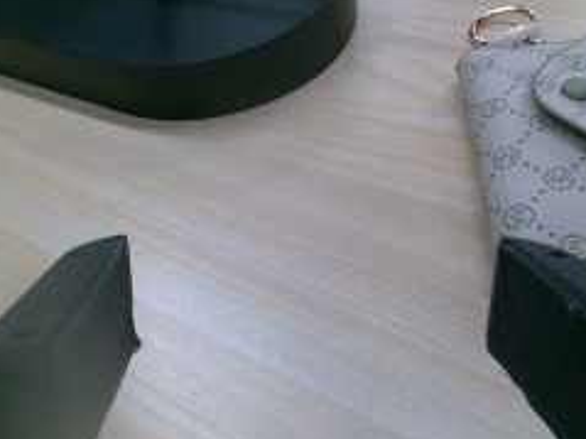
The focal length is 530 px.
As for the spot at pixel 547,101 and the spot at pixel 430,72, the farther away is the spot at pixel 430,72.
A straight line from the spot at pixel 547,101 to the spot at pixel 511,366 would be 0.12 meters long.
Relative to the camera, the spot at pixel 261,69 sits at a depth of 0.22 meters.
The actual distance between the spot at pixel 430,72 and the spot at pixel 261,69 is close to 0.08 meters.
The camera sees the spot at pixel 511,366 at a depth of 0.10 meters.
The camera is separated from the spot at pixel 101,283 by 0.08 meters.
